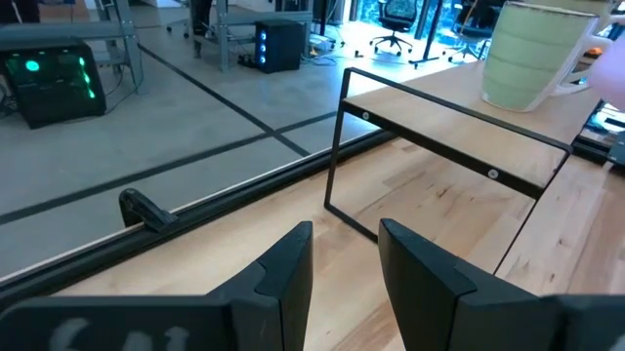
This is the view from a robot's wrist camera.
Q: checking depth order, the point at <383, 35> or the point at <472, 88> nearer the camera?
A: point at <472, 88>
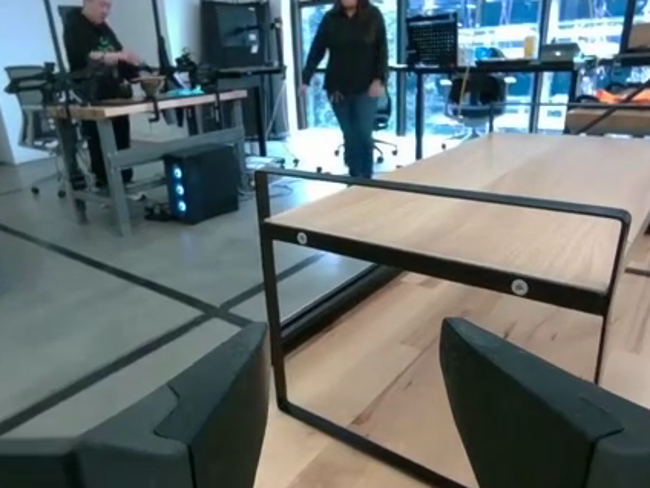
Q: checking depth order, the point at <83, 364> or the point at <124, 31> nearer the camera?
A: point at <83, 364>
